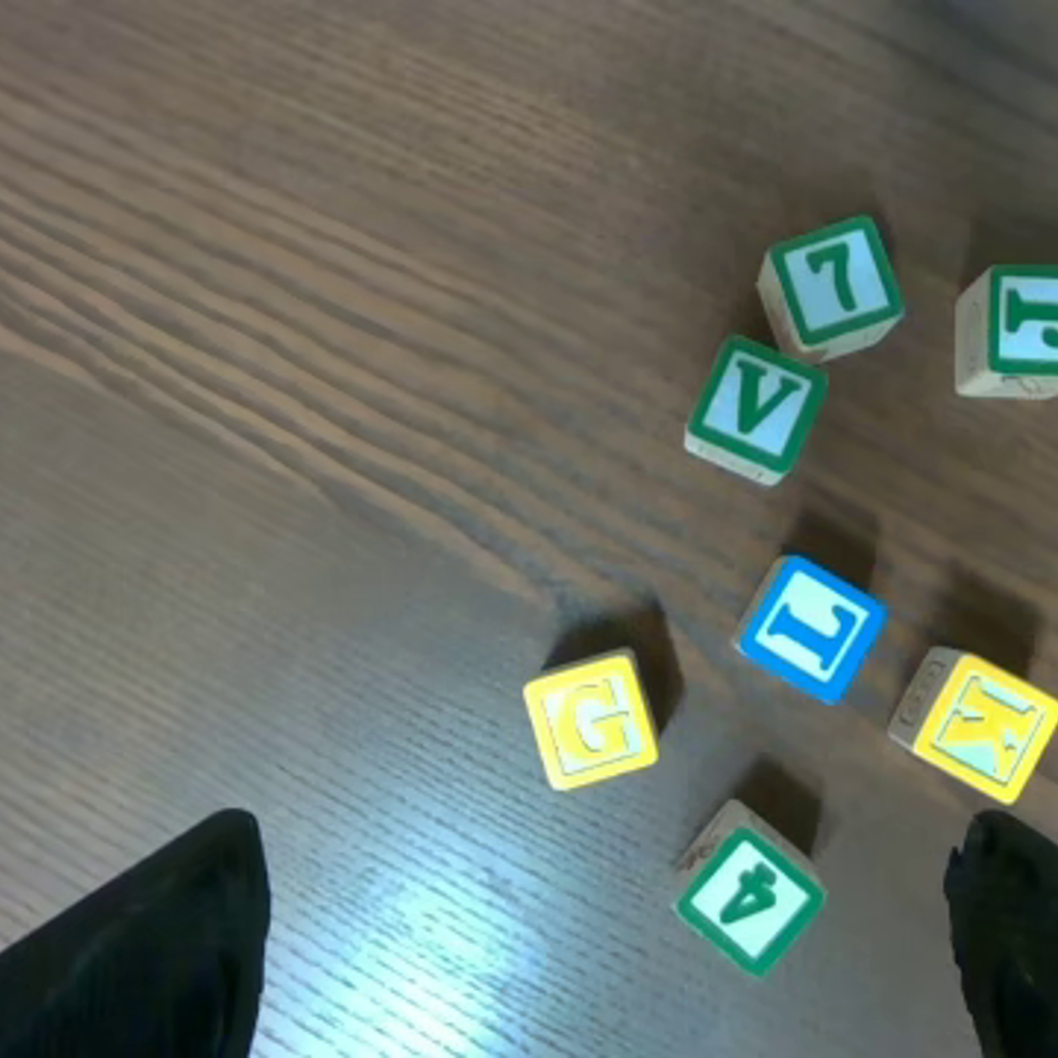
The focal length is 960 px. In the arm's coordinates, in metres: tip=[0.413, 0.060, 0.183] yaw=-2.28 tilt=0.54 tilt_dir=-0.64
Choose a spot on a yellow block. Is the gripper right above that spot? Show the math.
Yellow block: pixel (589, 715)
Going straight down, the gripper lands at: (617, 708)
Gap right in the picture ≈ -0.008 m
Gap up in the picture ≈ -0.002 m
Picture right, in the arm's axes = (cos(yaw), sin(yaw)) = (cos(-2.28), sin(-2.28)) = (-0.651, -0.759)
Picture up, in the arm's axes = (-sin(yaw), cos(yaw)) = (0.759, -0.651)
Move = gap right * picture right + gap up * picture up = -0.008 * (-0.651, -0.759) + (-0.002) * (0.759, -0.651) = (0.004, 0.007) m
New position = tip + move = (0.413, 0.060) + (0.004, 0.007) = (0.417, 0.067) m
Length of the move = sqrt(0.004^2 + 0.007^2) = 0.008 m
Lined up (within 0.02 m)? 0.008 < 0.02, so yes
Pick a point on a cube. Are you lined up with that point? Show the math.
Cube: pixel (824, 280)
Going straight down, the gripper lands at: (617, 708)
Gap right in the picture ≈ 0.055 m
Gap up in the picture ≈ 0.116 m
Picture right, in the arm's axes = (cos(yaw), sin(yaw)) = (cos(-2.28), sin(-2.28)) = (-0.651, -0.759)
Picture up, in the arm's axes = (-sin(yaw), cos(yaw)) = (0.759, -0.651)
Move = gap right * picture right + gap up * picture up = 0.055 * (-0.651, -0.759) + 0.116 * (0.759, -0.651) = (0.052, -0.117) m
New position = tip + move = (0.413, 0.060) + (0.052, -0.117) = (0.465, -0.057) m
Length of the move = sqrt(0.052^2 + (-0.117)^2) = 0.128 m
Lined up (within 0.02 m)? 0.128 >= 0.02, so no
